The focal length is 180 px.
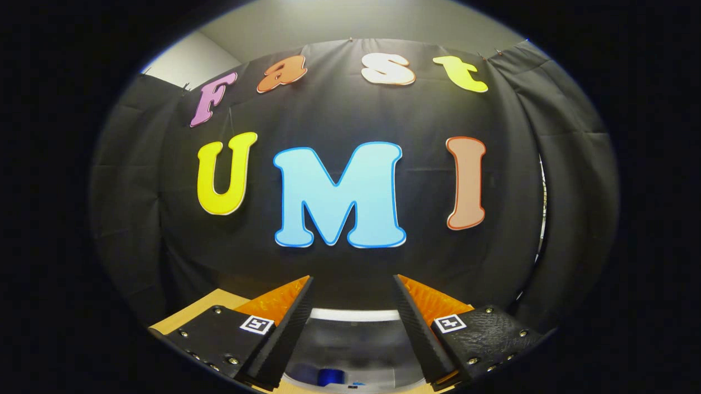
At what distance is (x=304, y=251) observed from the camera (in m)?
0.45

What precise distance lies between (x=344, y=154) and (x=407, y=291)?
0.39 metres

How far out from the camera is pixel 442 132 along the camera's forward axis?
16.45 inches

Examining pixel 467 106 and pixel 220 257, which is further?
pixel 220 257

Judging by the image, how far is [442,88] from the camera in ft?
1.39

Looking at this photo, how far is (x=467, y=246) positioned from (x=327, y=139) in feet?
1.77

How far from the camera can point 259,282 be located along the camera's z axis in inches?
19.25

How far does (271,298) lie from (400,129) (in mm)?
480

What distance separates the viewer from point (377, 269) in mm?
443

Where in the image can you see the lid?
(354, 318)

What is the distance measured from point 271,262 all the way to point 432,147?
0.60 metres

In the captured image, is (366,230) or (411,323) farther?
(366,230)

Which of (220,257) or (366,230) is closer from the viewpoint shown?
(366,230)

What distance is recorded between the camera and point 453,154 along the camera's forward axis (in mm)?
410

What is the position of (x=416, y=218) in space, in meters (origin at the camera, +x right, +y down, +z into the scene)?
(0.168, 0.062, 0.424)

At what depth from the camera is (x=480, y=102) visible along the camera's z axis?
407 mm

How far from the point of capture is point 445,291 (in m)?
0.46

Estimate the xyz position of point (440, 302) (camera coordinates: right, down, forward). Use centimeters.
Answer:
(5.9, 7.8, 8.5)
